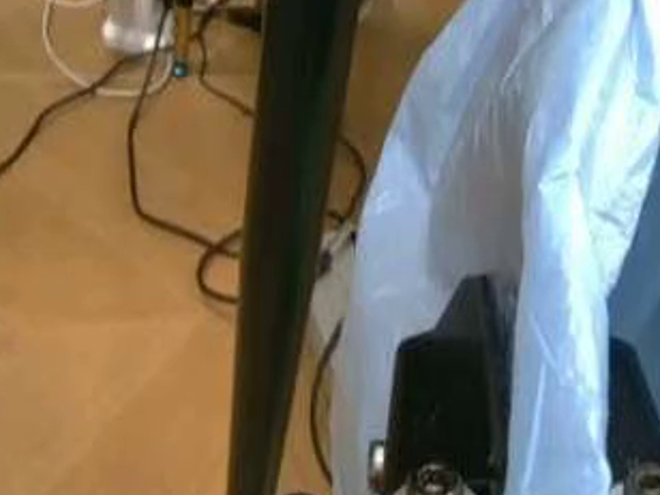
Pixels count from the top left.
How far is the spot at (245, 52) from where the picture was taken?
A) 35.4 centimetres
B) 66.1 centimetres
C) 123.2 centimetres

C

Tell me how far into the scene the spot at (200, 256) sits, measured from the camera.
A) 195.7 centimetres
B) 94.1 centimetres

B

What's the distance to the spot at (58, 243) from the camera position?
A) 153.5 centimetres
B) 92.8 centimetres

B

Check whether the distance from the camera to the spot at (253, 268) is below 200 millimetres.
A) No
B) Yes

A

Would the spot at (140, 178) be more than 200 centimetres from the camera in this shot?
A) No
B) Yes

A

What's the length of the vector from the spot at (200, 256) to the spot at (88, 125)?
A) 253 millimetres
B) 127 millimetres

A

